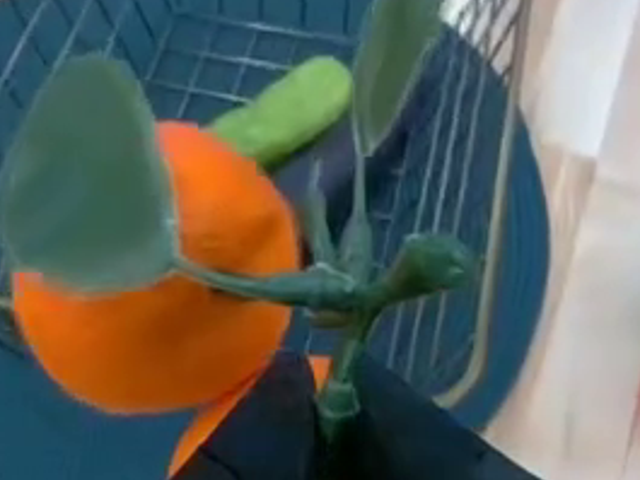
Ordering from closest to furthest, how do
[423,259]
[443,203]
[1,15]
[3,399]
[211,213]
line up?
[423,259] → [211,213] → [3,399] → [443,203] → [1,15]

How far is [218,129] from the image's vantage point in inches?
15.21

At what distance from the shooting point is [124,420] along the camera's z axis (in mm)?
349

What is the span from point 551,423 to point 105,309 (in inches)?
11.69

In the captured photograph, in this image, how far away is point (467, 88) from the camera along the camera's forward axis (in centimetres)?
45.6

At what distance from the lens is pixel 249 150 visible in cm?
38.0

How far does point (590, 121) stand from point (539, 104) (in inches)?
1.13

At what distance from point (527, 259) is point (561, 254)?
0.019 meters

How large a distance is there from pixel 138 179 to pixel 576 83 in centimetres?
40.8

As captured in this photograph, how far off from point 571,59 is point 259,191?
1.306 feet

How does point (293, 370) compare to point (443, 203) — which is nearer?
point (293, 370)

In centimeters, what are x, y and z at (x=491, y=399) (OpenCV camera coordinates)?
(7.7, 7.3, 36.4)

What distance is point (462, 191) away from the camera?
16.53 inches

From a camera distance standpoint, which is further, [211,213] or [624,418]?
[624,418]

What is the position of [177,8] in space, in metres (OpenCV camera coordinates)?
(-0.089, -0.144, 0.480)

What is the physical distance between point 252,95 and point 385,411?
1.243ft

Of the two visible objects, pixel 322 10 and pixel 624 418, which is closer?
pixel 624 418

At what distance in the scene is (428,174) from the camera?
0.422 metres

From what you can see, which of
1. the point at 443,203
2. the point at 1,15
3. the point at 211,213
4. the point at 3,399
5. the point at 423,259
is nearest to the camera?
the point at 423,259

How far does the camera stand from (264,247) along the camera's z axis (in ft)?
0.384

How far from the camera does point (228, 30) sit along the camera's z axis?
0.474 meters

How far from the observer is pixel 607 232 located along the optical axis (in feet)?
1.361

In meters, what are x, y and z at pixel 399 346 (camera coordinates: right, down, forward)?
(0.036, 0.050, 0.373)
